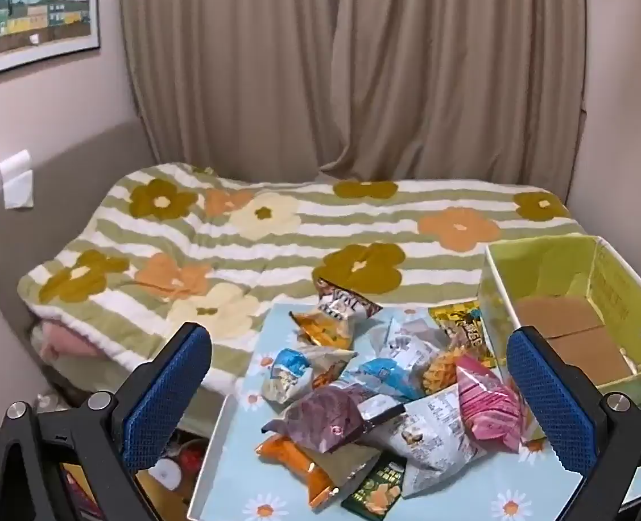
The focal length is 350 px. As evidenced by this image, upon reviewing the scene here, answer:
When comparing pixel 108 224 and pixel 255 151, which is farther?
pixel 255 151

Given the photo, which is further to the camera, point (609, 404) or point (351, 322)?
point (351, 322)

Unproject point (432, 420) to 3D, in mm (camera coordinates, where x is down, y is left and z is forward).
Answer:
(184, -121, 353)

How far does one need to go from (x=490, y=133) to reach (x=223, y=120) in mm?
1303

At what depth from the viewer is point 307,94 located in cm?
146.0

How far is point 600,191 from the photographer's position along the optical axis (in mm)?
1093

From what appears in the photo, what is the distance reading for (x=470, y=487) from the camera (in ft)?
1.07

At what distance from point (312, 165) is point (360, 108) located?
377 millimetres

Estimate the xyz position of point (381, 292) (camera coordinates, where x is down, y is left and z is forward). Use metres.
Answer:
(0.087, -0.162, 0.931)

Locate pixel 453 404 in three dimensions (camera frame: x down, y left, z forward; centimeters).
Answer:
(17.1, -14.9, 36.3)

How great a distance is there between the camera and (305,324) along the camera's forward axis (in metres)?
0.56

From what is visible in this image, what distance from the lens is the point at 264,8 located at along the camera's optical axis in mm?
1223

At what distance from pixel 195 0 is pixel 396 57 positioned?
100.3 centimetres

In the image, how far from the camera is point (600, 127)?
1.03 metres

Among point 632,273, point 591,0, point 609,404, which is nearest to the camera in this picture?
point 609,404

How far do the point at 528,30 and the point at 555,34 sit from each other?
0.456 feet

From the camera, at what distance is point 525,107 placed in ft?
4.18

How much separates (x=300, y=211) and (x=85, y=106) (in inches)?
43.13

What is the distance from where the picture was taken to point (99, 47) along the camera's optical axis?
117.2cm

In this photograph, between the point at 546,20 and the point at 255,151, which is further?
the point at 255,151

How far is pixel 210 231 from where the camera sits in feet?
4.18

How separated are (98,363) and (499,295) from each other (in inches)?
38.42

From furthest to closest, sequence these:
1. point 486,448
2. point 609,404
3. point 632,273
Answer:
point 632,273, point 486,448, point 609,404
